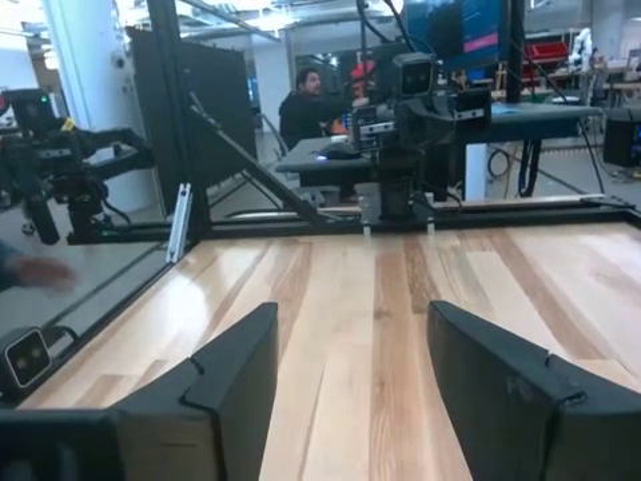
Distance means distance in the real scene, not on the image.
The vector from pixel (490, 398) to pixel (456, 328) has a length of 16 mm.
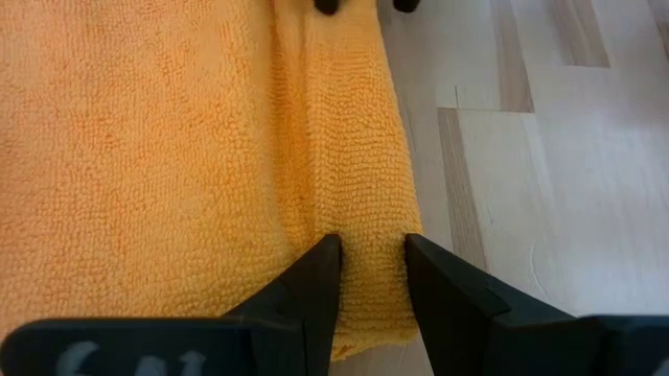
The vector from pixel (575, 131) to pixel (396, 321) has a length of 113 mm.
